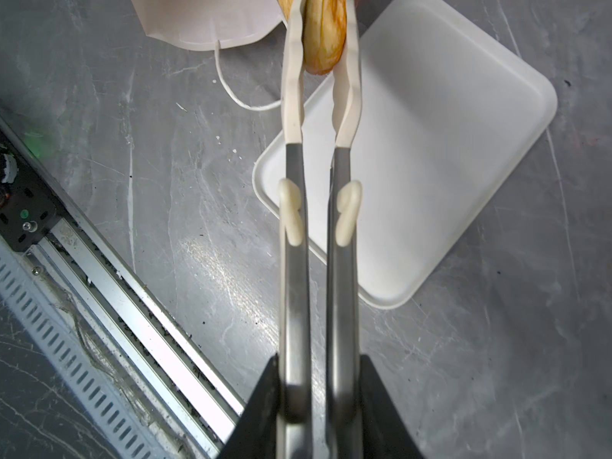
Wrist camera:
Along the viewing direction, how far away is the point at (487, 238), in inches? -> roughly 10.8 inches
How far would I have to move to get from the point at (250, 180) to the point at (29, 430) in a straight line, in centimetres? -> roughly 35.6 centimetres
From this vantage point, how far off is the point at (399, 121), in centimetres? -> roughly 29.2 centimetres
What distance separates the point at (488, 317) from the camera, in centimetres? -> roughly 26.9 centimetres
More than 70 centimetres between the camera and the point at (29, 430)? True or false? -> false
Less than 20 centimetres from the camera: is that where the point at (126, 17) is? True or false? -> false
